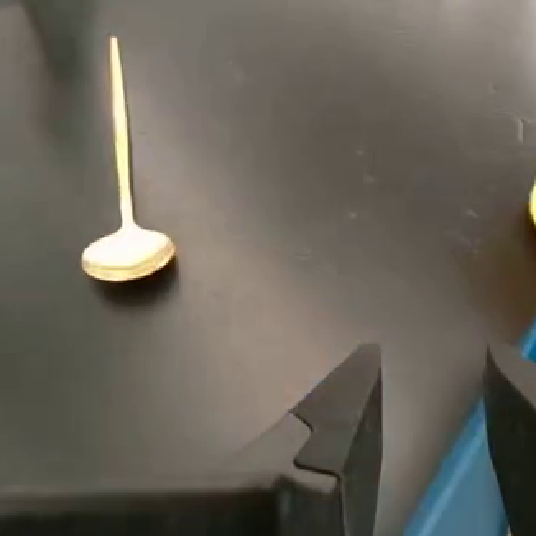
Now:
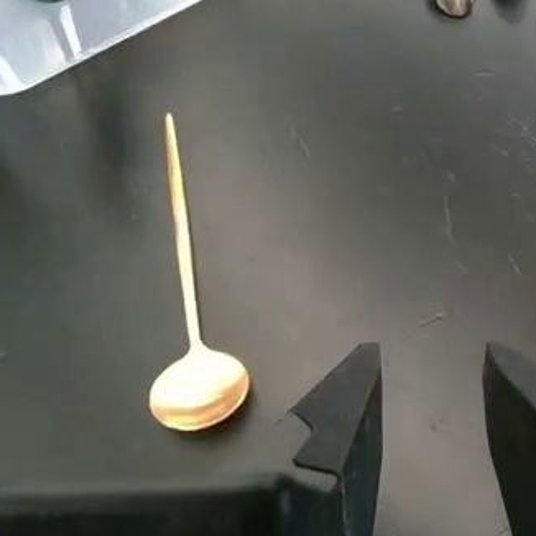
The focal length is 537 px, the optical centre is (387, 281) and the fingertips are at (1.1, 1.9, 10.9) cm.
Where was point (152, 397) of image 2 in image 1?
[83, 256]
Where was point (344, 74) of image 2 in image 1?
[280, 21]
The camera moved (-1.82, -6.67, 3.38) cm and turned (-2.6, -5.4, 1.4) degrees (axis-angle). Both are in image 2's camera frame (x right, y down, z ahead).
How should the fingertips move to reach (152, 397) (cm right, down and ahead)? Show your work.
In image 1: (83, 256)
Lens distortion: small
With the camera's turn undone = (83, 256) rotated by (2.6, 5.4, -1.4) degrees = (145, 240)
Disparity in y = 240 - 397 = -157 px
Pixels from centre = 240 - 281 = -41 px
Depth = (focal length * move down - pixels from centre * move ahead) / disparity = (537 * (-6.67) - (-41) * 3.38) / (-157) = (-3581.79 - (-138.58)) / (-157) = -3443.21 / (-157) = 21.9 cm
Right of the camera = (x - centre x) * depth / focal length = (152 - 387) * 21.9 / 537 = -9.6 cm
Down from the camera = (y - centre y) * depth / focal length = (397 - 281) * 21.9 / 537 = 4.7 cm
Offset = (right, down, depth) - fingertips = (-9.6, 4.7, 21.9) - (1.1, 1.9, 10.9) = (-10.7, 2.8, 11.0) cm
Between the fingers? no
